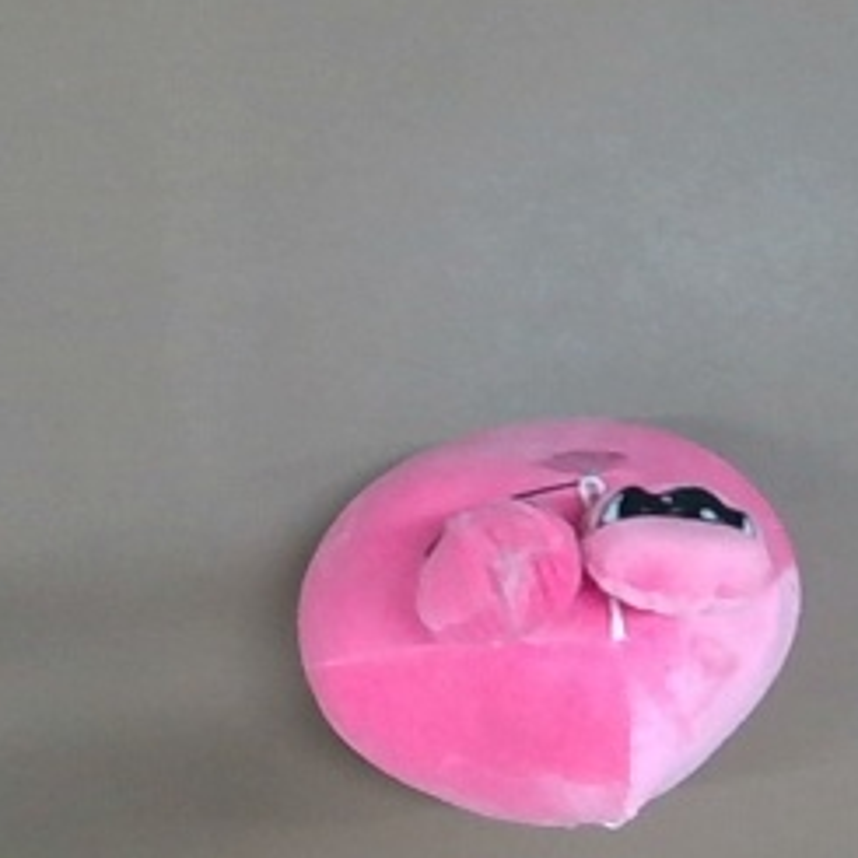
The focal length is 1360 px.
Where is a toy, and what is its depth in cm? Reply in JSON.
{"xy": [555, 607], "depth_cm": 44.3}
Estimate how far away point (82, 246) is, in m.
0.571
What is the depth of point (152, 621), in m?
0.583
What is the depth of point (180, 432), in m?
0.577
